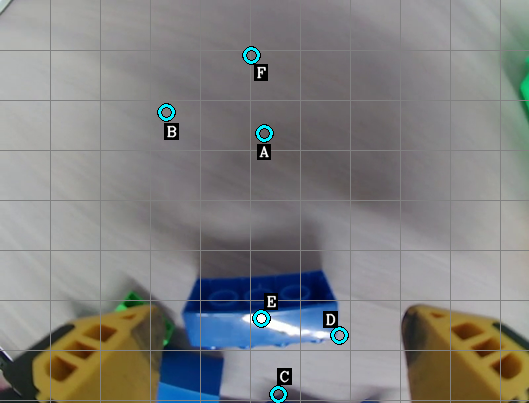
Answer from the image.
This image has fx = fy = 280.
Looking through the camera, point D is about 14.0 cm away.
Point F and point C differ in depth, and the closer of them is point F.
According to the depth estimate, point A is 11.8 cm from the camera.
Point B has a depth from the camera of 11.4 cm.
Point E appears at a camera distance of 9.9 cm.
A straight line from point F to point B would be 4.6 cm long.
